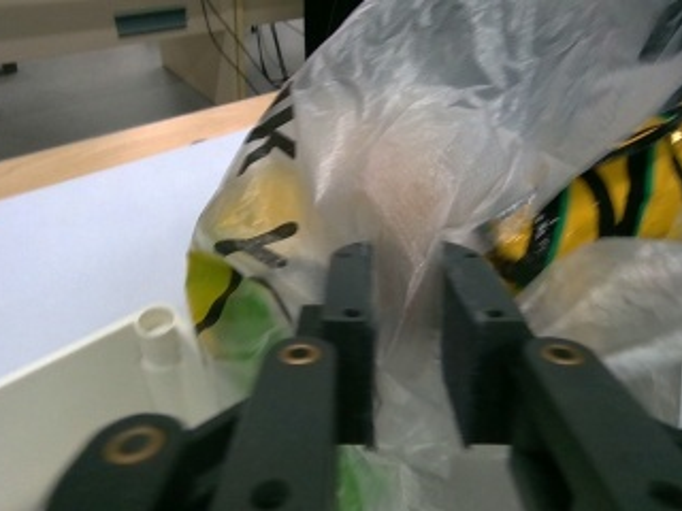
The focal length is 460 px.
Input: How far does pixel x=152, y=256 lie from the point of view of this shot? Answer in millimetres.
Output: 350
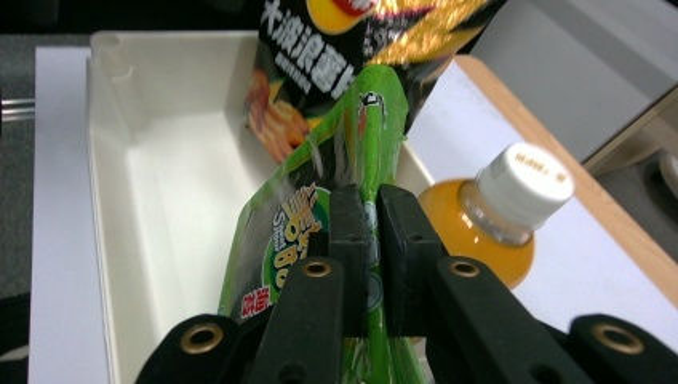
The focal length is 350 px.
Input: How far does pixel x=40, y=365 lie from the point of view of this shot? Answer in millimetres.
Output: 192
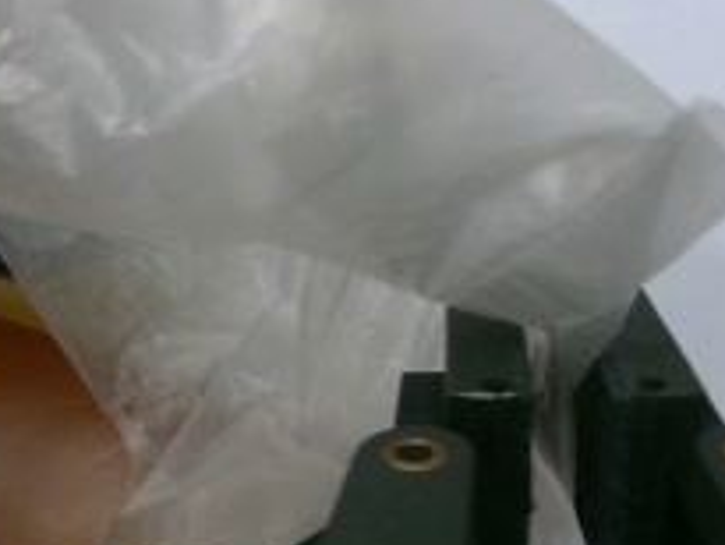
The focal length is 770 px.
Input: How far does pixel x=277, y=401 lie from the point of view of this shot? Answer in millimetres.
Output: 165
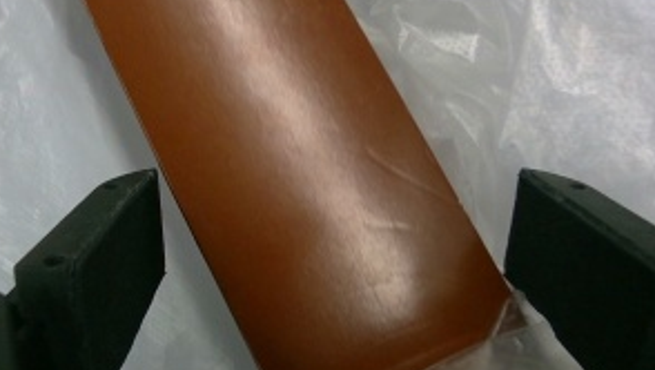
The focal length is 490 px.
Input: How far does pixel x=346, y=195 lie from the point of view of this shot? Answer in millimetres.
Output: 119
